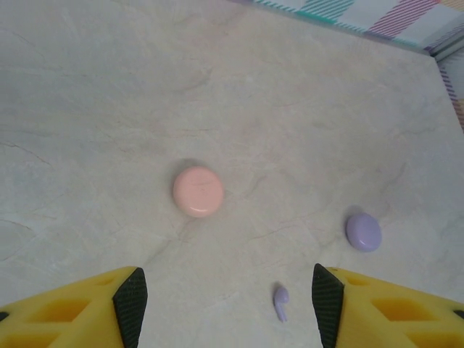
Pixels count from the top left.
The purple case located at (364, 232) sits toward which compass direction, east or west, if this photo was taken with the camera level and looking north?

East.

If the robot turned its wrist camera as little as possible so that the purple case located at (364, 232) ended up dead centre, would it turn left or right?

Right.

